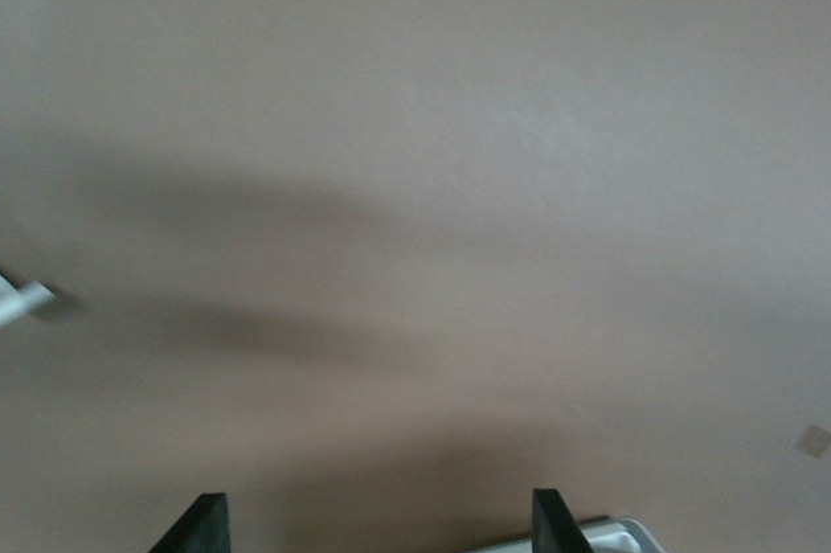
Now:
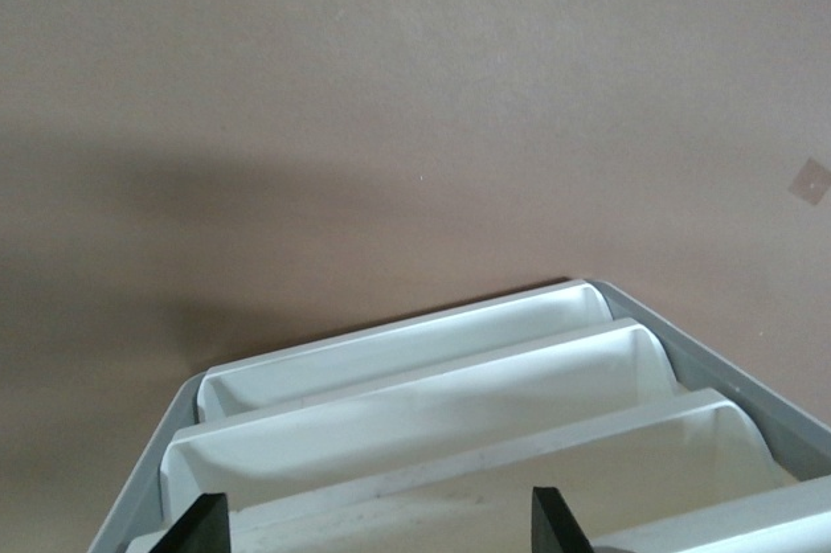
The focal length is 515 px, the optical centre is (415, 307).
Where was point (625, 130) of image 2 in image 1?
[656, 406]
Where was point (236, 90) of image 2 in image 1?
[350, 386]
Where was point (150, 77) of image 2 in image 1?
[286, 379]
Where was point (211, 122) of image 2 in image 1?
[328, 408]
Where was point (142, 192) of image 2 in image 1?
[267, 458]
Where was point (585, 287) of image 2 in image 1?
[622, 535]
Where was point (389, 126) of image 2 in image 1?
[467, 408]
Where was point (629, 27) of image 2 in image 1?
[659, 335]
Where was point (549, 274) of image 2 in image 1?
[590, 513]
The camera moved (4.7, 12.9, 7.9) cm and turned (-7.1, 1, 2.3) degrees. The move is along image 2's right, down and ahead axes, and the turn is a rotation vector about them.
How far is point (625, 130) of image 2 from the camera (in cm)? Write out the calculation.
Same point in image 1: (656, 406)
Lens distortion: small
Corrected for the turn = (656, 406) rotated by (7.1, -1, -2.3) degrees = (644, 331)
Shift in y = 331 - 130 = 201 px
Pixels from centre = 331 - 307 = 24 px
Depth = (focal length * move down - pixels from centre * move ahead) / shift = (515 * 12.9 - 24 * 7.9) / 201 = (6643.5 - 189.6) / 201 = 6453.9 / 201 = 32.1 cm
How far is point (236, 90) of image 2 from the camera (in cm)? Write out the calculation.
Same point in image 1: (350, 386)
Lens distortion: small
Corrected for the turn = (350, 386) rotated by (7.1, -1, -2.3) degrees = (344, 324)
Shift in y = 324 - 90 = 234 px
Pixels from centre = 324 - 307 = 17 px
Depth = (focal length * move down - pixels from centre * move ahead) / shift = (515 * 12.9 - 17 * 7.9) / 234 = (6643.5 - 134.3) / 234 = 6509.2 / 234 = 27.8 cm
